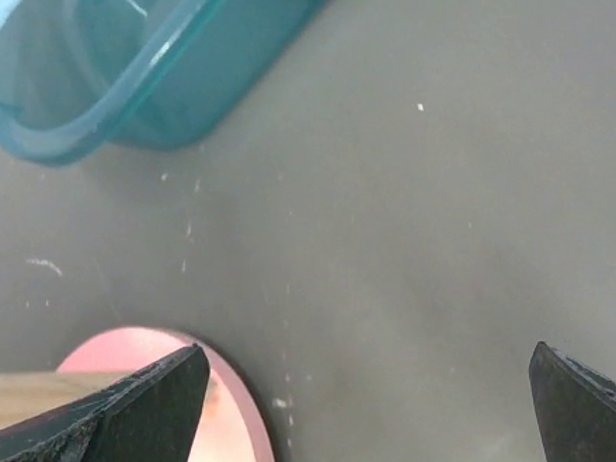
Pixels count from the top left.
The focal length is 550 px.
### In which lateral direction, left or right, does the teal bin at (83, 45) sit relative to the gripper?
left

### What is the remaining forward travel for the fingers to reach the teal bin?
11.6 inches

